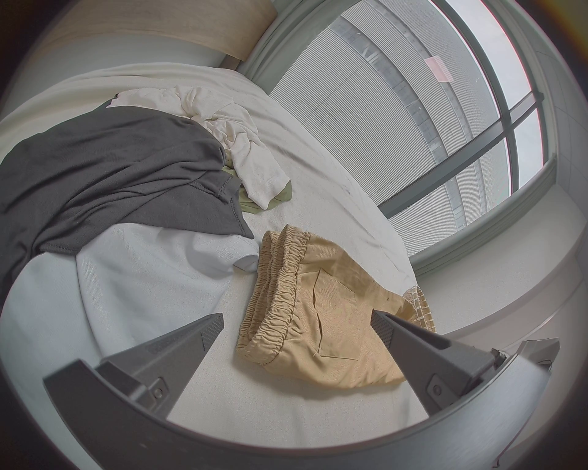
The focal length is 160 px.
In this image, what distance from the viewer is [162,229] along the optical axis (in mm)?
115

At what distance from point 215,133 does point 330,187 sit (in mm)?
411

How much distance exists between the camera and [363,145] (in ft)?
3.434

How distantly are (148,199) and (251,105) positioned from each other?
23.08 inches

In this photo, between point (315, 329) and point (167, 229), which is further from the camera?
point (315, 329)

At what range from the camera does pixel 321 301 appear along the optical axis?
0.209 metres

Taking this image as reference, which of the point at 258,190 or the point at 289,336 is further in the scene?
the point at 258,190

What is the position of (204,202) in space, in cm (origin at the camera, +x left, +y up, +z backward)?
(9.6, 3.6, -15.4)

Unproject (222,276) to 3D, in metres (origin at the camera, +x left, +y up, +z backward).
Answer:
(0.074, -0.042, -0.153)

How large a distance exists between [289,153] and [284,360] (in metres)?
0.469

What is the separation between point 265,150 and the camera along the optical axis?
30.6cm

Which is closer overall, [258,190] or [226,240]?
[226,240]

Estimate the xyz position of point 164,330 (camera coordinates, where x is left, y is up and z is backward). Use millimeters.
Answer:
(99, -73, -88)

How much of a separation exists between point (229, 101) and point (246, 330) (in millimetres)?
357

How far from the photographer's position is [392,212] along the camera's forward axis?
4.167ft

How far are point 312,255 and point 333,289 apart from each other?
7.9 cm

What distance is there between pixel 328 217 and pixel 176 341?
393 millimetres

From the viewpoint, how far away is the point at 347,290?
271 millimetres

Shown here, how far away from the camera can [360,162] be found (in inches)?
45.06

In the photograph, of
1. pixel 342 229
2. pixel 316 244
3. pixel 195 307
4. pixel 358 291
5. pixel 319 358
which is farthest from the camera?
pixel 342 229

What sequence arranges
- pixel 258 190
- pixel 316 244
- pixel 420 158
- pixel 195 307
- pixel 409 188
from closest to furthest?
pixel 195 307 < pixel 316 244 < pixel 258 190 < pixel 420 158 < pixel 409 188

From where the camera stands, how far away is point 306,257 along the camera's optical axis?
7.74 inches

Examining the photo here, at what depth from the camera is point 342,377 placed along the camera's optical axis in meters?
0.159
